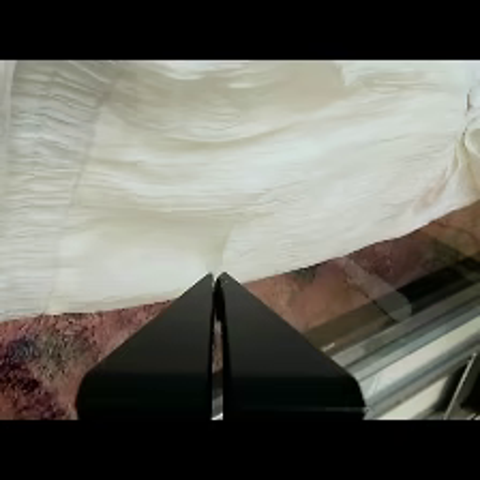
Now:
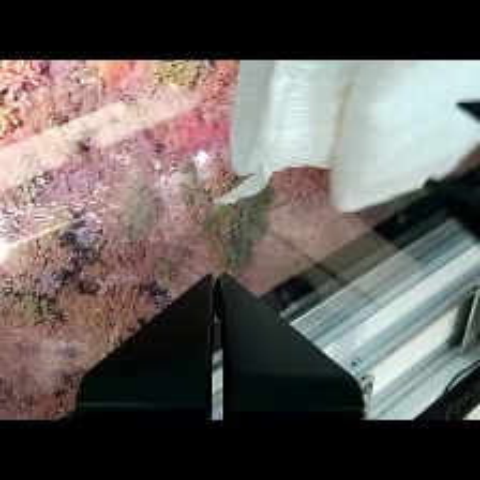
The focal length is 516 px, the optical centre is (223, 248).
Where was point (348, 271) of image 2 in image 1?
[383, 317]
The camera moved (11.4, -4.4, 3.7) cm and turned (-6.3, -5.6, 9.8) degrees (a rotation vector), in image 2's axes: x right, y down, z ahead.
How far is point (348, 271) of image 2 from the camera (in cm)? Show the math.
In image 1: (383, 317)
Lens distortion: small
Corrected for the turn = (383, 317) rotated by (6.3, 5.6, -9.8) degrees = (444, 228)
Parallax in x = 444 − 348 = 96 px
Pixels from centre = 444 − 223 = 221 px
Depth = (focal length × move right − pixels from centre × move ahead) ÷ parallax = (516 × 11.4 − 221 × 3.7) ÷ 96 = (5882.4 − 817.7) ÷ 96 = 5064.7 ÷ 96 = 52.8 cm
